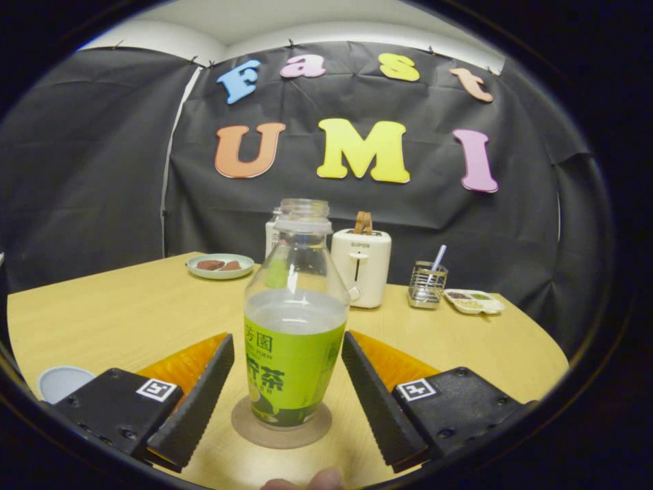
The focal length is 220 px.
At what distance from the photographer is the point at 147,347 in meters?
0.20

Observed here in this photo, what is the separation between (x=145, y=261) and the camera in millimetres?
816

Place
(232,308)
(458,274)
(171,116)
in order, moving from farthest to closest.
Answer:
1. (171,116)
2. (458,274)
3. (232,308)

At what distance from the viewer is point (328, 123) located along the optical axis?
0.70m

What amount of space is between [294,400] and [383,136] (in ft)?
2.68

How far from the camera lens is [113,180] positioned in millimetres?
584

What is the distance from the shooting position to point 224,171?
2.614 feet

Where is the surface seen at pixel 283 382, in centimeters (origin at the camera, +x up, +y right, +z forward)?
(-10.1, -2.3, 11.2)

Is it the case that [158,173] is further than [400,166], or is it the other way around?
[158,173]

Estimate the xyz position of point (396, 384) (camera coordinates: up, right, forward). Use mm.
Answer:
(-76, 38, 82)

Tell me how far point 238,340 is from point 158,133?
3.991ft

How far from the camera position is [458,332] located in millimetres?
339

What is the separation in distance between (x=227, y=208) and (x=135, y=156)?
2.074ft

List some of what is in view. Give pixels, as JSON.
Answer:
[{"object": "clear plastic green-labelled bottle", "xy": [294, 327]}, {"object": "round brown coaster", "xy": [283, 438]}, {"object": "pale round cup", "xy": [64, 382]}]

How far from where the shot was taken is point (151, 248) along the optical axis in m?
0.84

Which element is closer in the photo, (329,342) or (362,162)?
(329,342)

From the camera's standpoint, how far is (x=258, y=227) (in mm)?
781

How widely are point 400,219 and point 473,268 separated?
13.00 inches
